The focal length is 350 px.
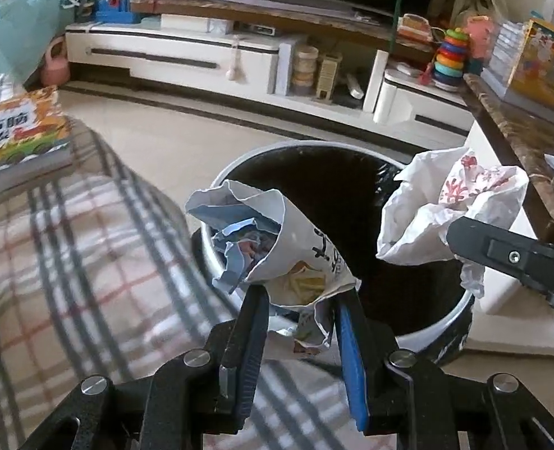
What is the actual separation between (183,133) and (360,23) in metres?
0.814

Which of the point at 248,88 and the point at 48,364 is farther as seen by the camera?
the point at 248,88

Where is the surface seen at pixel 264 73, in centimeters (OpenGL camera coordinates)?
(-5.6, 59.2, -127.2)

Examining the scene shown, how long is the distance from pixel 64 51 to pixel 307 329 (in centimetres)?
196.7

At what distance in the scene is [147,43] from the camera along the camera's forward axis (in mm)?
1298

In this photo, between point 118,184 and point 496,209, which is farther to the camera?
point 118,184

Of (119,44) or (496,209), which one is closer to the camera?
(496,209)

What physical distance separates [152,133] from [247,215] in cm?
128.7

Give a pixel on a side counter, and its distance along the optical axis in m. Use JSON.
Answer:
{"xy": [543, 186], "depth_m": 0.451}

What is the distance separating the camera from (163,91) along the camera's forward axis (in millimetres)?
1462

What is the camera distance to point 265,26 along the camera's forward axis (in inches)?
49.62

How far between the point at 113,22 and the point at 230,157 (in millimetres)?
984

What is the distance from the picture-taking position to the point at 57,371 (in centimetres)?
16.0

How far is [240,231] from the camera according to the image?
121 mm

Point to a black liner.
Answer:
(430, 316)

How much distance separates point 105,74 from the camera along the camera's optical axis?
1.474 metres

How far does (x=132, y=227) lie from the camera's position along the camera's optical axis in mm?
228

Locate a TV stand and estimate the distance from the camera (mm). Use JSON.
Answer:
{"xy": [259, 51], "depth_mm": 1216}

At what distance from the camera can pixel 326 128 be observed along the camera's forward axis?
4.495ft

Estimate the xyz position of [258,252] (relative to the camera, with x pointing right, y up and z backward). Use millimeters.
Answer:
(-6, -9, -117)
